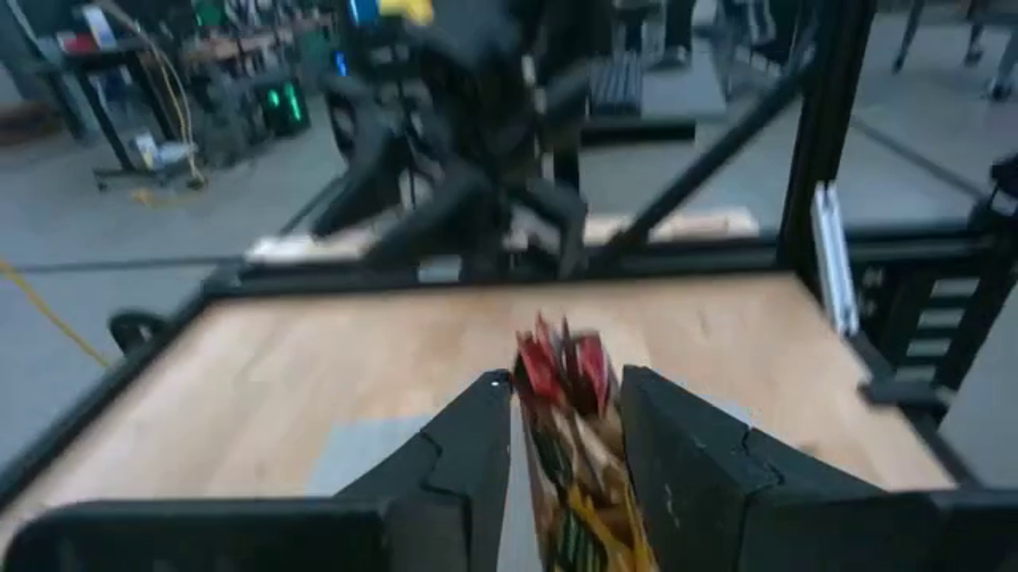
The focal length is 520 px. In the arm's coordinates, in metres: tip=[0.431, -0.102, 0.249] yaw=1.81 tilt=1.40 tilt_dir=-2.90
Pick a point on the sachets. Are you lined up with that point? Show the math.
Sachets: pixel (557, 374)
Going straight down, the gripper lands: below the image
Offset right in the image ≈ 0.010 m
Offset up in the image ≈ 0.201 m
Image right, in the arm's axes = (cos(yaw), sin(yaw)) = (cos(1.81), sin(1.81)) = (-0.237, 0.972)
Image up, in the arm's axes = (-sin(yaw), cos(yaw)) = (-0.972, -0.237)
Move = offset right · image right + offset up · image up = 0.010 · (-0.237, 0.972) + 0.201 · (-0.972, -0.237) = (-0.198, -0.038) m
Goal = tip + move = (0.431, -0.102) + (-0.198, -0.038) = (0.233, -0.140) m
Length of the move = √((-0.198)² + (-0.038)²) = 0.202 m
Lined up (within 0.02 m)? 0.202 ≥ 0.02, so no
